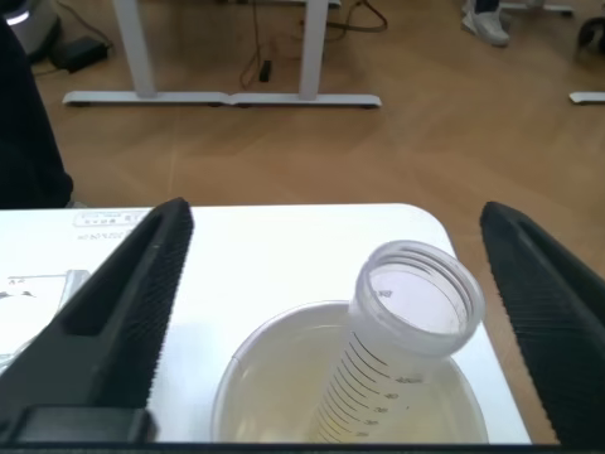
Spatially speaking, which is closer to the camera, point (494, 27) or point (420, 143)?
point (420, 143)

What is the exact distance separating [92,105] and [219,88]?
1.552 ft

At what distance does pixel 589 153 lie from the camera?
156.0cm

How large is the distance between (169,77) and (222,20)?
0.56 metres

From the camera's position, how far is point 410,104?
1673 mm

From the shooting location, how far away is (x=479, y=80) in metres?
1.84

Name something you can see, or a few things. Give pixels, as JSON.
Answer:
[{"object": "clear graduated test tube", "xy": [396, 334]}]

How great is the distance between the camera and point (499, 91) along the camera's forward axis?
70.86 inches

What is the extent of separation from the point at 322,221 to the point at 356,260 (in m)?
0.04

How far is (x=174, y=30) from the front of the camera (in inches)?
75.14

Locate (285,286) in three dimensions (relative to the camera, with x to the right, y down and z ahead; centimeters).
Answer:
(-1.0, 3.6, 24.3)

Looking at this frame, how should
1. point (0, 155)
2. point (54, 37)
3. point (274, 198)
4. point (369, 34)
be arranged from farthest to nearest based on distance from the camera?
point (369, 34) > point (54, 37) > point (274, 198) > point (0, 155)

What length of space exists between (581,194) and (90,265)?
160.7 cm

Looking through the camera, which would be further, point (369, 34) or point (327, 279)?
point (369, 34)

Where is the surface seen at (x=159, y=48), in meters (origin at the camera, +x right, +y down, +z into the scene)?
(-0.627, -0.783, 1.800)

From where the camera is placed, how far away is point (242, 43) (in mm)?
1881

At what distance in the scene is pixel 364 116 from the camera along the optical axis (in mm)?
1587

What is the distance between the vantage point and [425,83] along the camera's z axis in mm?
1787
